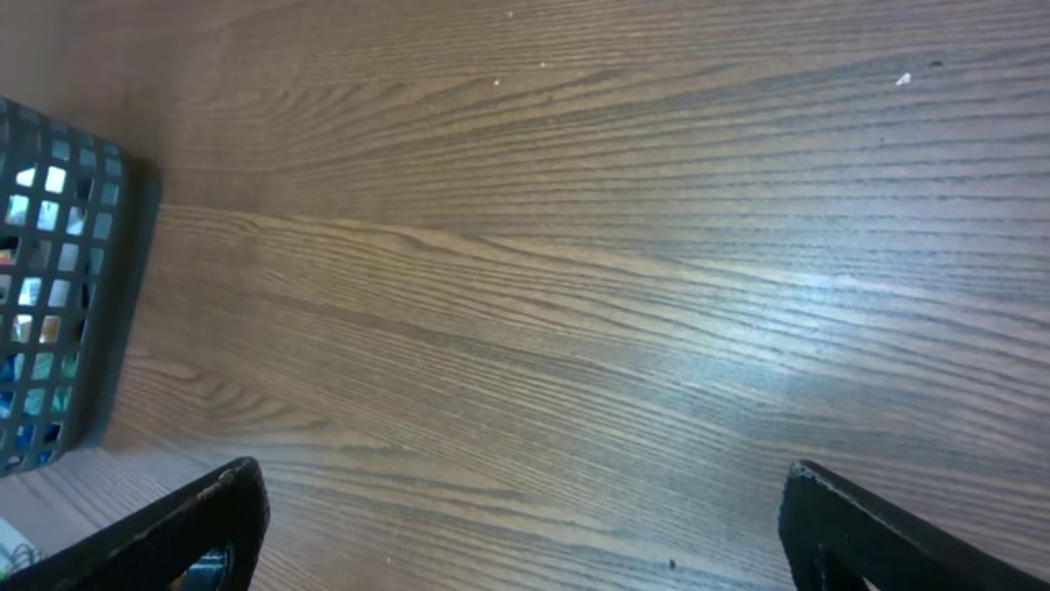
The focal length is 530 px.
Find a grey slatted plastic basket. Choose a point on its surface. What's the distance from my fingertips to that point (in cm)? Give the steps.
Where the fingertips would meet: pixel (518, 488), depth ≈ 9.5 cm
Grey slatted plastic basket: pixel (77, 191), depth ≈ 51.0 cm
Ahead = object depth - fingertip depth = 51.0 - 9.5 = 41.5 cm
Right of the fingertips ≈ -42.8 cm
Down from the fingertips ≈ -13.3 cm
Straight-line distance = √(ahead² + right² + down²) = √(41.5² + (-42.8)² + (-13.3)²) = 61.1 cm
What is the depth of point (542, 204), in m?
0.364
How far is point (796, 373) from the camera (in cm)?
28.0
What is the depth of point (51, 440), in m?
0.543
